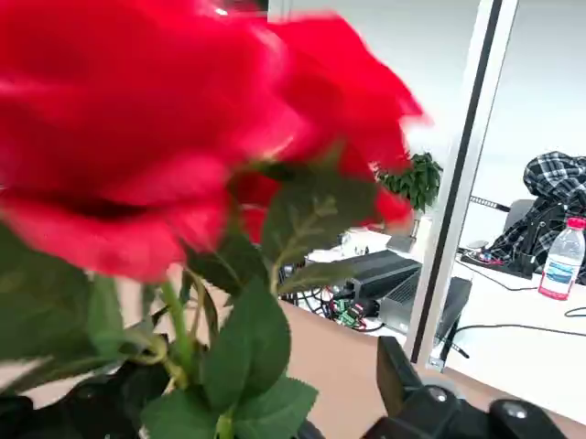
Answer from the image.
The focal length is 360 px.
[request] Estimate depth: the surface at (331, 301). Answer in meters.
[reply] 0.743 m
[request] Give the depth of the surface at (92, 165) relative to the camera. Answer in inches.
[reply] 3.1 in
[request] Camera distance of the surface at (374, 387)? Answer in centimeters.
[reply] 51.4 cm
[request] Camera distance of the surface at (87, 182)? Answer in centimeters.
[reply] 8.0 cm
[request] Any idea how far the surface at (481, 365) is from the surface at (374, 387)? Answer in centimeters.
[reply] 21.4 cm
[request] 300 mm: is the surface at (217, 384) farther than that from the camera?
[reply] No
